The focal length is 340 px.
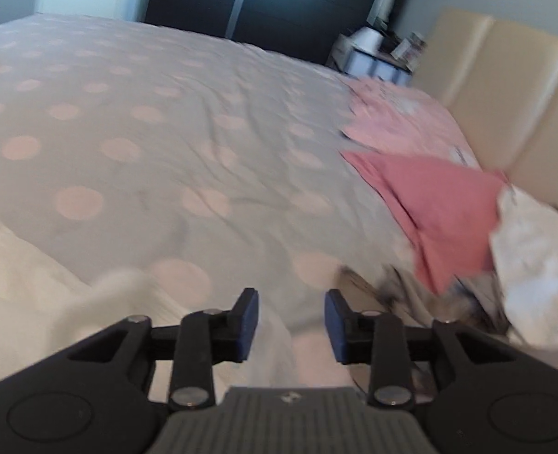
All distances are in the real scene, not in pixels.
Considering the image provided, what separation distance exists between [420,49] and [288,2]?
3.360 ft

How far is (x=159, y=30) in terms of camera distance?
1225 mm

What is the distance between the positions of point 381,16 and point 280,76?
1.466 meters

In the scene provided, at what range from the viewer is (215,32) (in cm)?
212.3

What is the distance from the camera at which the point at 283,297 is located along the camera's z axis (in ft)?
1.262

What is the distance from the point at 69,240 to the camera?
344mm

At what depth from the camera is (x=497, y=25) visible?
870 millimetres

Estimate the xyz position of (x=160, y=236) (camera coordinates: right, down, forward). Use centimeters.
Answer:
(-14.3, 1.2, 39.8)

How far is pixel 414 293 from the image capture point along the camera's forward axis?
1.136 ft

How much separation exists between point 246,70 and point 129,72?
0.410 metres

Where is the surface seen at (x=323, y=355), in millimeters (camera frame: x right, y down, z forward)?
(45, 133, 338)

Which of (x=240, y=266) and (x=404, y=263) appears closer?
(x=240, y=266)

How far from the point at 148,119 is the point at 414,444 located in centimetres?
67.5

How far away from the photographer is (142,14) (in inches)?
79.59

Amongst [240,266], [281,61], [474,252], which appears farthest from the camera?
[281,61]

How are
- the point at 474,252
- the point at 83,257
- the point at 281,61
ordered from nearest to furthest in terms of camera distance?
the point at 83,257 → the point at 474,252 → the point at 281,61

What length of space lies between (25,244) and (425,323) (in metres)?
0.444

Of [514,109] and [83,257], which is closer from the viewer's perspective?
[83,257]

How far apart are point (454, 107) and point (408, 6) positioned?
4.470 feet

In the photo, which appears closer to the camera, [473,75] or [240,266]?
[240,266]

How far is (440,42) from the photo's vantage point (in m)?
1.237

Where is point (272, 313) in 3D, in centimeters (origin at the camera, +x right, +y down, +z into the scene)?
(-0.7, 9.3, 36.2)

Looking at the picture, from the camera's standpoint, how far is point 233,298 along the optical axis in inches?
14.34
